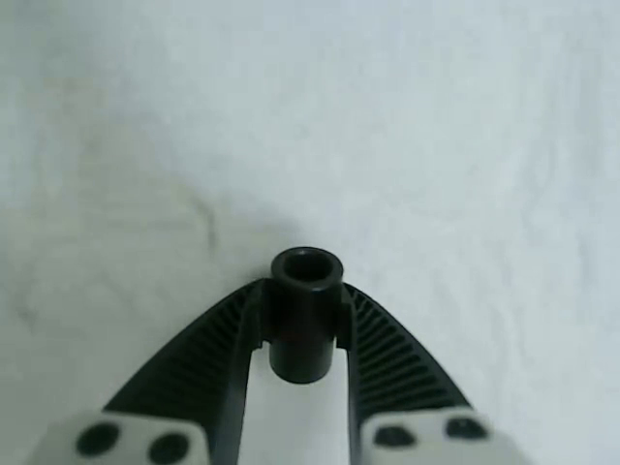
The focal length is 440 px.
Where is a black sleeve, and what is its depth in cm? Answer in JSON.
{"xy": [307, 314], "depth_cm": 11.8}
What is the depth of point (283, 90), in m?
0.128
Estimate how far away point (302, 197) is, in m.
0.131
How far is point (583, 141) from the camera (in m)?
0.128
